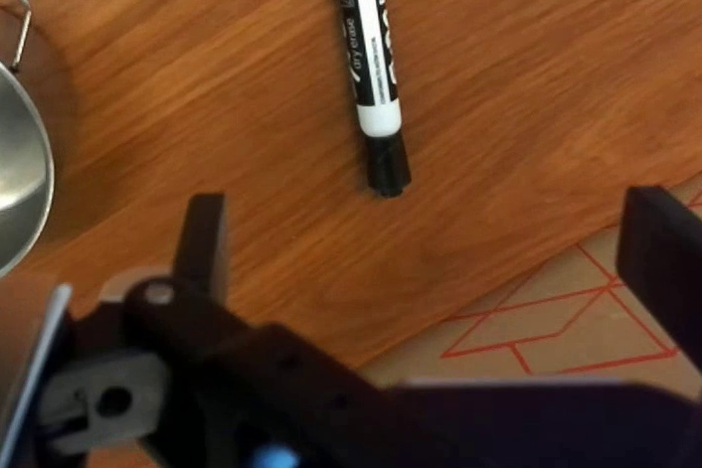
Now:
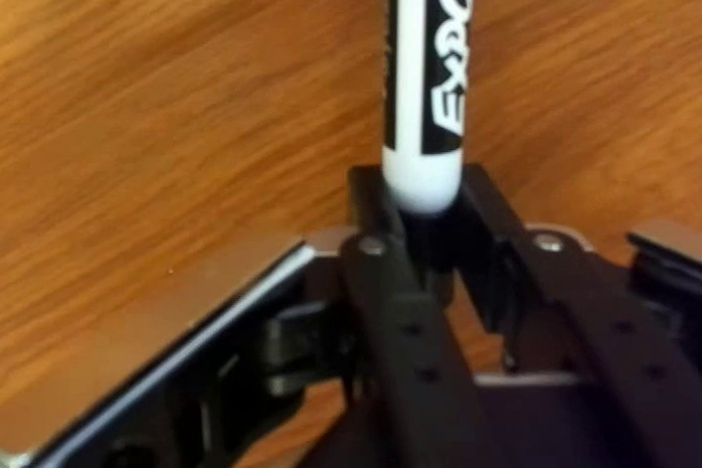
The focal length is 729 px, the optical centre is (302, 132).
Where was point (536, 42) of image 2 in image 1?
[524, 72]
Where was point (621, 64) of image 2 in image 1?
[574, 82]
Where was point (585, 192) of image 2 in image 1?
[555, 163]
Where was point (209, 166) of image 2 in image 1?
[321, 162]
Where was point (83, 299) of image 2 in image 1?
[232, 260]
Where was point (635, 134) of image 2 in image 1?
[584, 125]
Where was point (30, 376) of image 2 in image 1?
hidden
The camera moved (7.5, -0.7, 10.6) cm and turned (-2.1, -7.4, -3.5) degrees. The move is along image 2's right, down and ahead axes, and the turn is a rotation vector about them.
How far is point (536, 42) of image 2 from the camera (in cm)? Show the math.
Match in image 1: (524, 72)
Lens distortion: small
With the camera's turn undone = (524, 72) rotated by (2.1, 7.4, 3.5) degrees = (637, 59)
Parallax in x = 637 - 536 = 101 px
Pixels from centre = 637 - 302 = 335 px
Depth = (focal length × move right - pixels from centre × move ahead) / parallax = (729 × 7.5 - 335 × 10.6) / 101 = (5467.5 - 3551) / 101 = 1916.5 / 101 = 19.0 cm
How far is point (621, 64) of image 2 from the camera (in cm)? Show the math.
Match in image 1: (574, 82)
Lens distortion: small
With the camera's turn undone = (574, 82) rotated by (2.1, 7.4, 3.5) degrees = (692, 72)
Parallax in x = 692 - 621 = 71 px
Pixels from centre = 692 - 302 = 390 px
Depth = (focal length × move right - pixels from centre × move ahead) / parallax = (729 × 7.5 - 390 × 10.6) / 71 = (5467.5 - 4134) / 71 = 1333.5 / 71 = 18.8 cm
